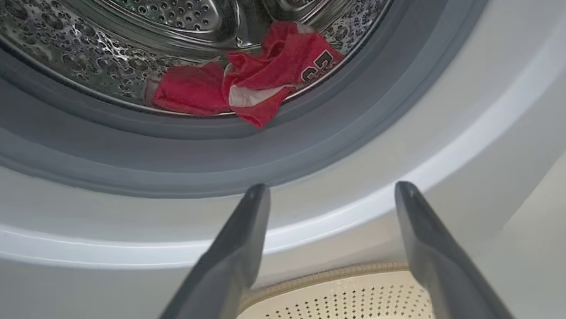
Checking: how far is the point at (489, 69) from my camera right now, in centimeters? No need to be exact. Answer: Depth: 19 centimeters.
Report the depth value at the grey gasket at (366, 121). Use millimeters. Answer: Roughly 217 millimeters.
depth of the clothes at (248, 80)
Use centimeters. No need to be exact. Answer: Maybe 26 centimeters.
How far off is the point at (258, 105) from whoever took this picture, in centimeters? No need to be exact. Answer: It's roughly 27 centimeters from the lens.
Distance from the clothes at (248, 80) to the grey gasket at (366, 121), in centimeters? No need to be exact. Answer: approx 10 centimeters
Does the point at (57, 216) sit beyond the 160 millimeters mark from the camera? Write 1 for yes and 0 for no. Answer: 1
